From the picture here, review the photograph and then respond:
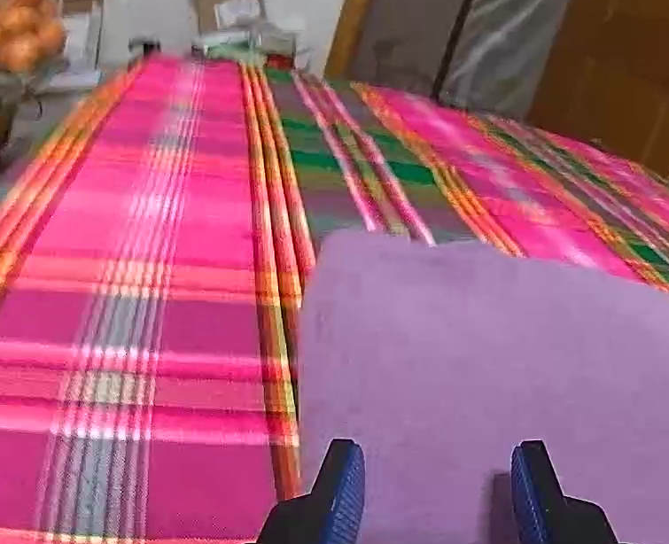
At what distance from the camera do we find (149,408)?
0.558ft

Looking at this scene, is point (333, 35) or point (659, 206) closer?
point (659, 206)

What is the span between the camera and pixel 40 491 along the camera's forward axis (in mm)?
133

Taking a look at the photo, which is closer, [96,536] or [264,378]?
[96,536]

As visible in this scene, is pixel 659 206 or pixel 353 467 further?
pixel 659 206

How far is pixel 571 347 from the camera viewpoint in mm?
199

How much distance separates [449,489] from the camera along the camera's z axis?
139mm

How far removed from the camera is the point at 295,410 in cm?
18.4

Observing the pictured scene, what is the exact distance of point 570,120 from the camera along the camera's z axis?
167.2cm

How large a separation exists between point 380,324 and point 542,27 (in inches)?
82.45

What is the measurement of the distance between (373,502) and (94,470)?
8.4cm

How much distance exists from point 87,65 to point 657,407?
5.709 ft

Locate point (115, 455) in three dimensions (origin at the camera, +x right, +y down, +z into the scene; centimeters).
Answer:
(-6.9, 5.3, 15.1)

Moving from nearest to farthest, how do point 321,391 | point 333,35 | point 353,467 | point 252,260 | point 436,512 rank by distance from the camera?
1. point 353,467
2. point 436,512
3. point 321,391
4. point 252,260
5. point 333,35

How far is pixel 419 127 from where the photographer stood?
0.553 meters

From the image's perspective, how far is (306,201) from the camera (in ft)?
1.083

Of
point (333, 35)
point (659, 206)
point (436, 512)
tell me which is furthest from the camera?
point (333, 35)

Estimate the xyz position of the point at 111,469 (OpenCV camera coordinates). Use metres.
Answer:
(-0.069, 0.056, 0.147)

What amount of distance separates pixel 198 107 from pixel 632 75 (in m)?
1.336

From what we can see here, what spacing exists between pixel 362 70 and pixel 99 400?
195.3 centimetres

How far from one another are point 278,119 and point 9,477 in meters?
0.388

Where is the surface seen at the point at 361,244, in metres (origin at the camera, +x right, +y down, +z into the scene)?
(0.012, -0.012, 0.246)

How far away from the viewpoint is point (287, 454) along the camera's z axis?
166 millimetres
